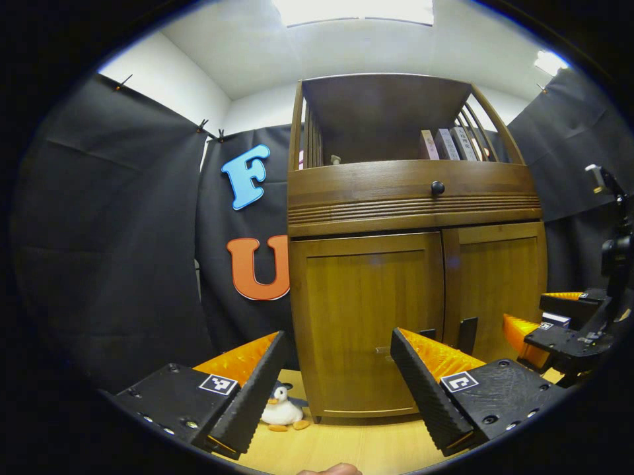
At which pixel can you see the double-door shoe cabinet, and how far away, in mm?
(413, 264), 314 mm

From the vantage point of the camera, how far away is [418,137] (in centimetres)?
71.6

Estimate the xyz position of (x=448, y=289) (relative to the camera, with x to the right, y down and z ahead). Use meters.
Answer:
(0.221, 0.103, 0.300)

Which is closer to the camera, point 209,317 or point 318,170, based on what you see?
point 318,170

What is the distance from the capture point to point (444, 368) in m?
0.07

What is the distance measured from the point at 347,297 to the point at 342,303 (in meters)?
0.01

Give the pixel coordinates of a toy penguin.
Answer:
[281, 409]

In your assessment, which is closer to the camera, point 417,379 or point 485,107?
point 417,379

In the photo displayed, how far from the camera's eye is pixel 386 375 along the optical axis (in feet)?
1.00

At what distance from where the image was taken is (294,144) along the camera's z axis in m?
0.41

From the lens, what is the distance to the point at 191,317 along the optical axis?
0.67 metres

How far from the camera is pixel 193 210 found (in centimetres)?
77.7

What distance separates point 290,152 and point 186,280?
668 millimetres

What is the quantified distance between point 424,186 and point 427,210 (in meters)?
0.05

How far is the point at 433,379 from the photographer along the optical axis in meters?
0.06

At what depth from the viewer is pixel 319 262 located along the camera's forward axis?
344mm

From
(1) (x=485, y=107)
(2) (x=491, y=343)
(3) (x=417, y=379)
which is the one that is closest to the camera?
(3) (x=417, y=379)

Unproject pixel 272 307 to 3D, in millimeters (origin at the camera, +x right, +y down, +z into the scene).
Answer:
(-180, 309, 774)

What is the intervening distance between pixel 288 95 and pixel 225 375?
1.90 meters
